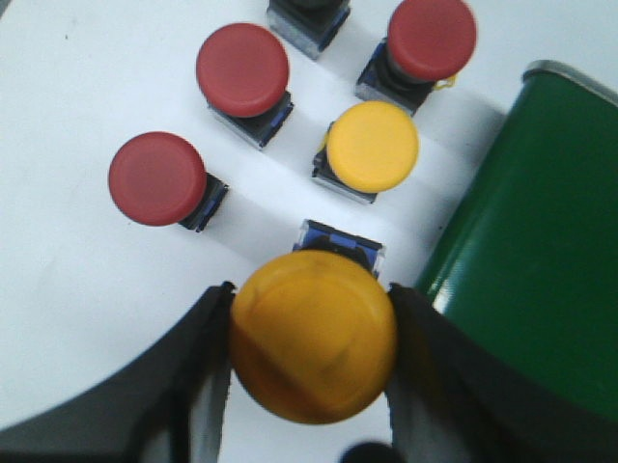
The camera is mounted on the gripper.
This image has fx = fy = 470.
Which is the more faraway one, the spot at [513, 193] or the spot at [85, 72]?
The spot at [85, 72]

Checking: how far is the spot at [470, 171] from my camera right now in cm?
Approximately 27.6 cm

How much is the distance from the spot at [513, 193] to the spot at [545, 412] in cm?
Approximately 15.8 cm

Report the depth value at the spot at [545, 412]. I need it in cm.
Approximately 6.3 cm

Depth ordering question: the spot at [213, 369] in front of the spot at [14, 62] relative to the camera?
Yes

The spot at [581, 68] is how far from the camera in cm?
Approximately 28.5 cm

